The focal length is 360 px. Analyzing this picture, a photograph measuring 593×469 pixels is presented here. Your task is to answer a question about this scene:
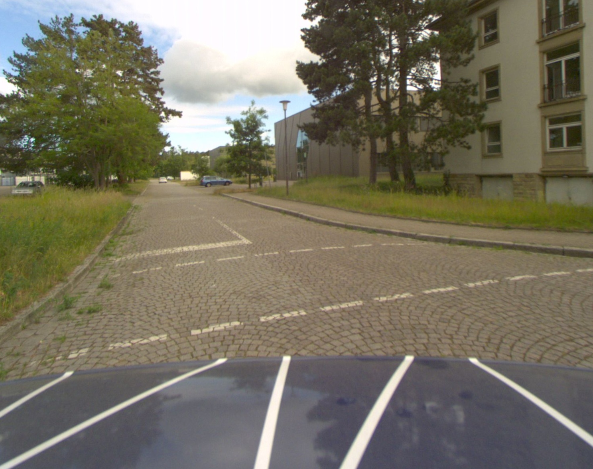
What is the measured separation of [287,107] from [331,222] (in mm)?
10358

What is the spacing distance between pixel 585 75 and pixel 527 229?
13.7 meters

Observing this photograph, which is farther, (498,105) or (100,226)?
(498,105)

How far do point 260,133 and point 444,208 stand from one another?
2128 cm

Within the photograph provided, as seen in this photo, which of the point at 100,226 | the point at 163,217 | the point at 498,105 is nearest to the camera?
the point at 100,226

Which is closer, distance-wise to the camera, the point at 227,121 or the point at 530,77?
the point at 530,77

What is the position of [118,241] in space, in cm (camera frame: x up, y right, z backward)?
(-16, -510, -1037)

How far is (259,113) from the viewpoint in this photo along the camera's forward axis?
1176 inches

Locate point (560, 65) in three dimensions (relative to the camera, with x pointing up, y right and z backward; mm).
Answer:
(9489, 14821, -19545)

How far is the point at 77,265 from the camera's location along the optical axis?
5.69m

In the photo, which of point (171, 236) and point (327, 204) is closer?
point (171, 236)

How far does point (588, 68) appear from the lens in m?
16.8

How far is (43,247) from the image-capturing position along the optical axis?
6072 mm

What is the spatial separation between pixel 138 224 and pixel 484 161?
20832 mm

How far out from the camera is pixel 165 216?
1490cm

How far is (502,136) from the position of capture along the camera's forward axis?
71.0ft

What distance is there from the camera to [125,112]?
28.5 m

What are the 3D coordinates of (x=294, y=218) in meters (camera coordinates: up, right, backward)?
(0.67, -0.12, -13.87)

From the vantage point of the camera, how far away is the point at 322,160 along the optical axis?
45271 millimetres

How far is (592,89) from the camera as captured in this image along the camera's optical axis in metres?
16.9

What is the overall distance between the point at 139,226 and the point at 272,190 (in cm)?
1017

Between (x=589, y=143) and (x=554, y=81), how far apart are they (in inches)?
171

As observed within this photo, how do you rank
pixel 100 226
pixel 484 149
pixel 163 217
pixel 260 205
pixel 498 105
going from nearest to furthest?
pixel 100 226, pixel 163 217, pixel 260 205, pixel 498 105, pixel 484 149
